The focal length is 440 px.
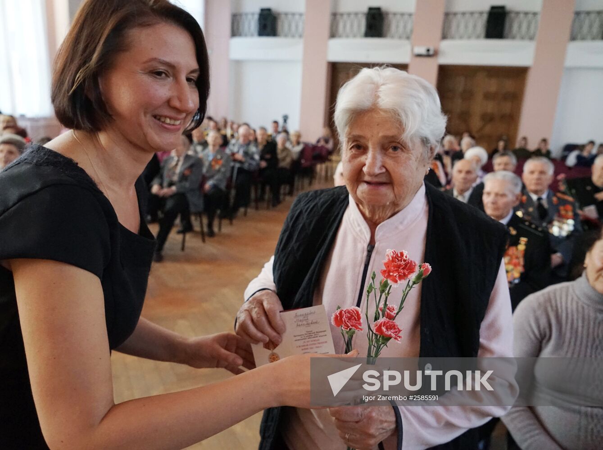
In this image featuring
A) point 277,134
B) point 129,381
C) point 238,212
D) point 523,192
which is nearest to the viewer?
point 129,381

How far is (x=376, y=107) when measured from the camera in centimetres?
120

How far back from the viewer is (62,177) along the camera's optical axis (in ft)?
2.53

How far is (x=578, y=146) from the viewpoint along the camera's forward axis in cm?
1314

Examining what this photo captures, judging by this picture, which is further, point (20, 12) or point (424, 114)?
point (20, 12)

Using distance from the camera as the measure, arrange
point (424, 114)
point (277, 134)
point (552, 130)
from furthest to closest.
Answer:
point (552, 130) > point (277, 134) > point (424, 114)

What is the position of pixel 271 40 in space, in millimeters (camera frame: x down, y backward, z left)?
(-6288, -15039, 1013)

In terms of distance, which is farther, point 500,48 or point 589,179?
point 500,48

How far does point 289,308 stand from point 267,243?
189 inches

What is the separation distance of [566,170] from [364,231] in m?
10.0

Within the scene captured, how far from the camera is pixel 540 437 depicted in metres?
1.74

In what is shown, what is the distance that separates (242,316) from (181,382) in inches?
75.7

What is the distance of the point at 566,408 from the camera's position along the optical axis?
5.64 ft

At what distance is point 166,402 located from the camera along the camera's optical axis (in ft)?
2.58

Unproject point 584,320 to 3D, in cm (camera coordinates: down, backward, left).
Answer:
(37, -173, -111)

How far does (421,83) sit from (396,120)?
0.48 feet

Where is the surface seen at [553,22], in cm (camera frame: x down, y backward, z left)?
(-575, -1250, -713)

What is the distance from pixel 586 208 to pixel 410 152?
12.9 feet

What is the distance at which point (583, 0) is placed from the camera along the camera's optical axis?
12695 mm

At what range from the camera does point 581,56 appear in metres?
12.5

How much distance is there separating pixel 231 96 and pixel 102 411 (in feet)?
55.2

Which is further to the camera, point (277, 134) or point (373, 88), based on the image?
point (277, 134)

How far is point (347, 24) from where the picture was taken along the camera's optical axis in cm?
1471
